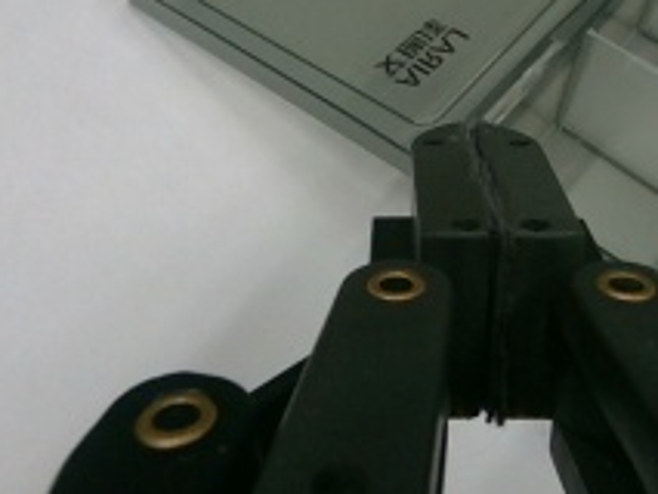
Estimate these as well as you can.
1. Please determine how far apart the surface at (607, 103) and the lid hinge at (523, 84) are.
3.5 cm
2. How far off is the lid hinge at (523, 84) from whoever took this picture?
15.0 cm
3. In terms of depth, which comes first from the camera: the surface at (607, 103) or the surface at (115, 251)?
The surface at (607, 103)
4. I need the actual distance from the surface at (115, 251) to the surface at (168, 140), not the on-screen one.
3.7 cm
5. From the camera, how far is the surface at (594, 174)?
18.6 cm
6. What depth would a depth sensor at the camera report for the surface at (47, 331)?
18.8 cm
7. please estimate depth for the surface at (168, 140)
20.9 cm
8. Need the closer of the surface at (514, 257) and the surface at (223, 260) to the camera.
The surface at (514, 257)
